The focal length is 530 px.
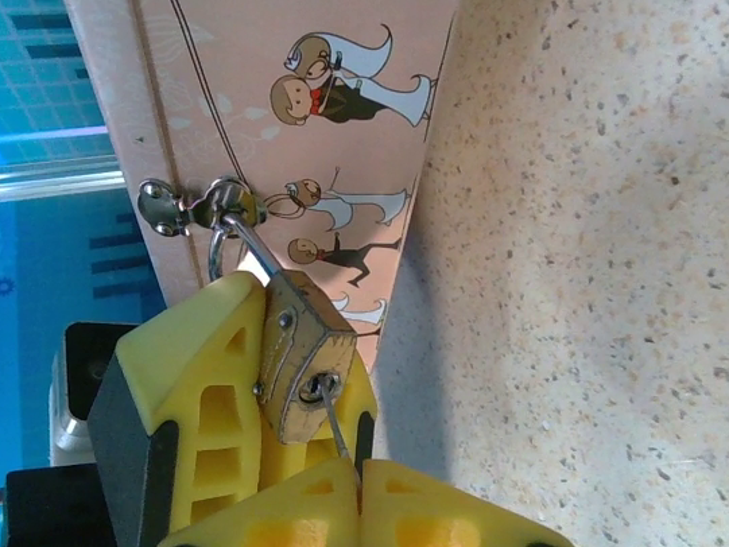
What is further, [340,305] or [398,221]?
[340,305]

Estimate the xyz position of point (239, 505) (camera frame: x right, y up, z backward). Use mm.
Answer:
(-18, -33, -72)

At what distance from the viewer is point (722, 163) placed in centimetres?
11.0

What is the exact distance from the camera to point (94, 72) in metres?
0.122

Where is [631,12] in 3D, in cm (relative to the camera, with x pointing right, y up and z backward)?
(6.3, 6.1, -12.7)

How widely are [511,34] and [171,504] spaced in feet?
0.547

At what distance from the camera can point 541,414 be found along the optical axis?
190 mm

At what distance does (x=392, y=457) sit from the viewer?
1.315 ft

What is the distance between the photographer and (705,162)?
4.46 inches

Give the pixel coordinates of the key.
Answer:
(341, 439)

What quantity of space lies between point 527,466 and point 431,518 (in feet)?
0.499

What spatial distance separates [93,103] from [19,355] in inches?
15.10

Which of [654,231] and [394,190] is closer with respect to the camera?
[654,231]

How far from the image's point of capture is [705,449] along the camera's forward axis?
0.123m

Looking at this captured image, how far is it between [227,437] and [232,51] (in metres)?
0.088

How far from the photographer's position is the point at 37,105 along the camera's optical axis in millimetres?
747

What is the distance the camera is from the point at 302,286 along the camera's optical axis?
4.56 inches

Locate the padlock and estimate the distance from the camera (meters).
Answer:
(305, 356), 0.105 meters

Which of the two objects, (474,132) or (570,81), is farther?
(474,132)
